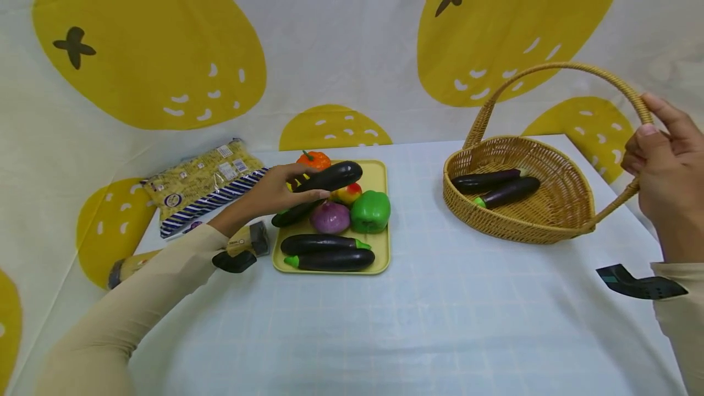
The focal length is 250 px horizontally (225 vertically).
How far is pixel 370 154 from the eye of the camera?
656 millimetres

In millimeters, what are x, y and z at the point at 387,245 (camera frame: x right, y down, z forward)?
(65, 103, 486)

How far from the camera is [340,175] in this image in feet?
1.30

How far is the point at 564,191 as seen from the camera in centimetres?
50.0

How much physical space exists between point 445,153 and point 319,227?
15.62 inches

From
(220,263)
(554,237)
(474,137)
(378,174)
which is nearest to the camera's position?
(220,263)

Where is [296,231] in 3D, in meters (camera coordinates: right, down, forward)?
(-0.112, 0.076, 0.507)

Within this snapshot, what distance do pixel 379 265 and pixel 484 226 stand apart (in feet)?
0.70

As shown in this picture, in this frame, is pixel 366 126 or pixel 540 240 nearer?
pixel 540 240

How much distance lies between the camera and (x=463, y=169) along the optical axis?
1.873 feet

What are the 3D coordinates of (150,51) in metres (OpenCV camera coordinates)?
(-0.356, -0.285, 0.447)

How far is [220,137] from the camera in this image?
0.65m

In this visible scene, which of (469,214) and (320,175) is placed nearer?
(320,175)

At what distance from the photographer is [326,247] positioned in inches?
18.34

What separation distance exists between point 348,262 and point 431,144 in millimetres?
417

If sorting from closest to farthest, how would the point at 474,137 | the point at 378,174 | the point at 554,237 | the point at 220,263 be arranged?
the point at 220,263 → the point at 554,237 → the point at 474,137 → the point at 378,174

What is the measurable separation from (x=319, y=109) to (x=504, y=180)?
45.4 cm

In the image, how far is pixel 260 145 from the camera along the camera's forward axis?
2.231 feet

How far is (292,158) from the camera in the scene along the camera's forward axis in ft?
2.19

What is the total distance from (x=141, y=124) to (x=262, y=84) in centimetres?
26.2

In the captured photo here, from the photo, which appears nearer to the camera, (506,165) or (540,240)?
(540,240)

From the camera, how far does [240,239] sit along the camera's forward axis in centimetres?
48.0

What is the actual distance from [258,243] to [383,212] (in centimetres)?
24.3
